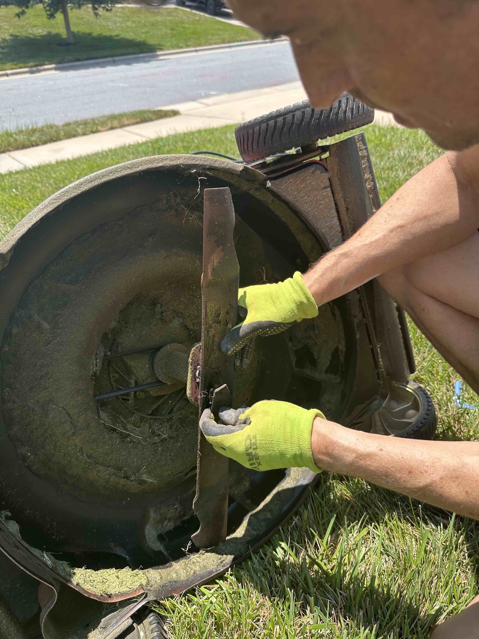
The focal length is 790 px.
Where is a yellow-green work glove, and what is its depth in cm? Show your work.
Pixel: (264, 435)
Opposite edges: (201, 429), (309, 439)
Span in pixels = √((309 - 201)² + (439 - 429)²) = 108 px
Real span ≈ 16.0 cm
Depth = focal length · real span / span in pixels = 790 · 16.0 / 108 = 117.0 cm
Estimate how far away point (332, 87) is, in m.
0.75
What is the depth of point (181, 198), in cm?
123.4
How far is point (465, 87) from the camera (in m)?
0.72
